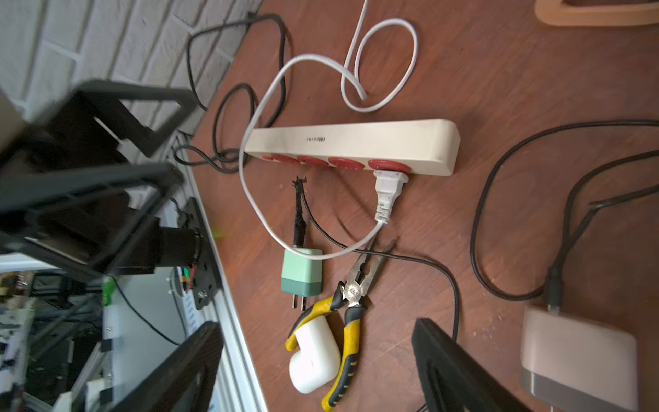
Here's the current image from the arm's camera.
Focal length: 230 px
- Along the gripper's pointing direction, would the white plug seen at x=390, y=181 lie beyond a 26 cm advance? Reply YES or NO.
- NO
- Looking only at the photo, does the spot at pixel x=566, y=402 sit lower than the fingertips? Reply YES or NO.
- YES
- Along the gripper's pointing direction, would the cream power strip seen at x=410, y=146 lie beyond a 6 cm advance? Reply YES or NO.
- YES
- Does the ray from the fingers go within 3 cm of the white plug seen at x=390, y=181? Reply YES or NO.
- NO
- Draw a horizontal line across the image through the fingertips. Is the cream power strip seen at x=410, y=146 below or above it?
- above
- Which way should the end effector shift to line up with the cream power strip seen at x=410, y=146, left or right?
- right
